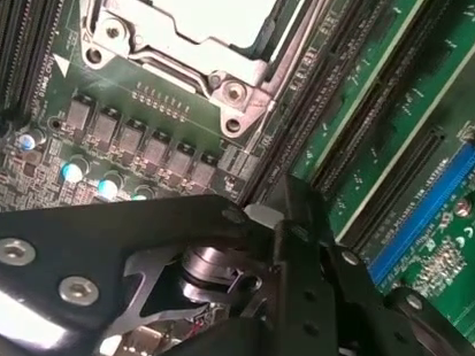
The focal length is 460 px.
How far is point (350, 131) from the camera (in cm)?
17.5
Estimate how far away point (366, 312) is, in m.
0.102
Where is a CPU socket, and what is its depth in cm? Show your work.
Pixel: (220, 24)
Opposite edges: (82, 45), (305, 45)
Size in the image = 305 - 82 = 223 px
Physical size ≈ 7.9 cm
Distance = focal length × physical size / size in the image = 460 × 7.9 / 223 = 16.3 cm
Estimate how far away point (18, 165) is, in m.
0.187
